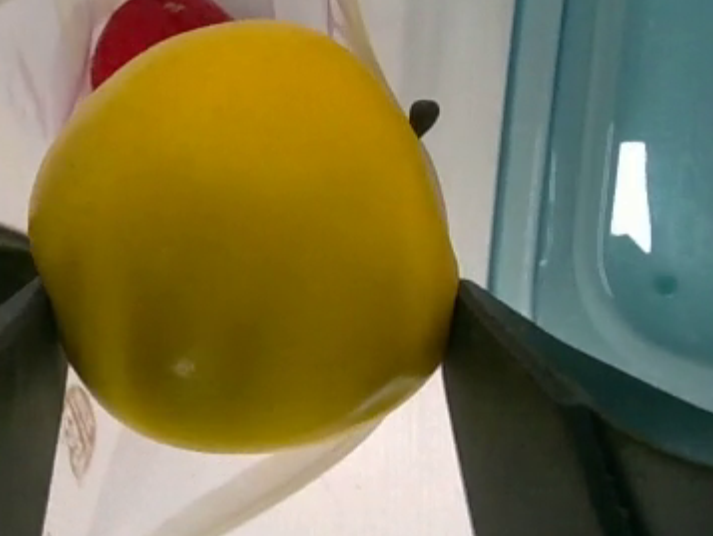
Operator: how far is the blue tray at (x=658, y=89) in front of gripper along the direction its pointing
I need it in centimeters. Answer in a sentence.
Robot: Moving straight along its axis, the tool tip reaches the level of the blue tray at (x=658, y=89) after 13.3 cm.
Operator: right shift needed to reach the blue tray at (x=658, y=89)? Return a boolean.
Robot: true
